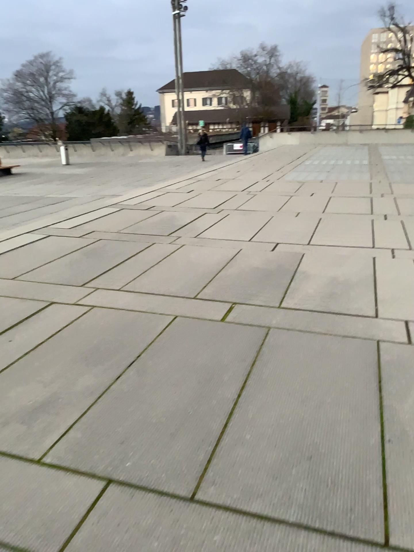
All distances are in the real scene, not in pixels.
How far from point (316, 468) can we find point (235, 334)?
4.60 ft

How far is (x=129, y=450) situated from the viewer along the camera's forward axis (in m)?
2.14

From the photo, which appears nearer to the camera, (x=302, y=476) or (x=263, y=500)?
(x=263, y=500)

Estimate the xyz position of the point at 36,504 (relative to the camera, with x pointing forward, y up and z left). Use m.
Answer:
(1.85, -0.95, 0.68)

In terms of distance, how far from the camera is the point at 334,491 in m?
1.90

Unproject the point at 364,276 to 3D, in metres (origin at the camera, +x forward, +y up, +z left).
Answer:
(4.47, -0.06, -1.55)

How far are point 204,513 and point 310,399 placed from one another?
97 cm

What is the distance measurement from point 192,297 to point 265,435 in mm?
1919

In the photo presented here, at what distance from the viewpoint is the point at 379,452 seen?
6.94 feet

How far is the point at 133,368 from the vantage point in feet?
9.41

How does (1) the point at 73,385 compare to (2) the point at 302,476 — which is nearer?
(2) the point at 302,476

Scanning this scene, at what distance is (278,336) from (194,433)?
4.05ft

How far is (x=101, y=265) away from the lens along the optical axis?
16.0ft

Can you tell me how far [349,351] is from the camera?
3068 mm

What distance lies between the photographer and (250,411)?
2.43 m

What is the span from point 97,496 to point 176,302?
7.11 ft

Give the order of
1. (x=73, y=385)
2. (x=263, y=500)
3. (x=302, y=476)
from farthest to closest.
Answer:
(x=73, y=385)
(x=302, y=476)
(x=263, y=500)

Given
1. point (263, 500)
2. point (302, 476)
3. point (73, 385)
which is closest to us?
point (263, 500)

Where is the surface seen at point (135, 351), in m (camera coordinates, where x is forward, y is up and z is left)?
(3.09, -0.55, 0.48)

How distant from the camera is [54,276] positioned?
4.57 m

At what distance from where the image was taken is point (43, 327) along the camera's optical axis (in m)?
3.47

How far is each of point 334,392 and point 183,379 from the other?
2.88ft
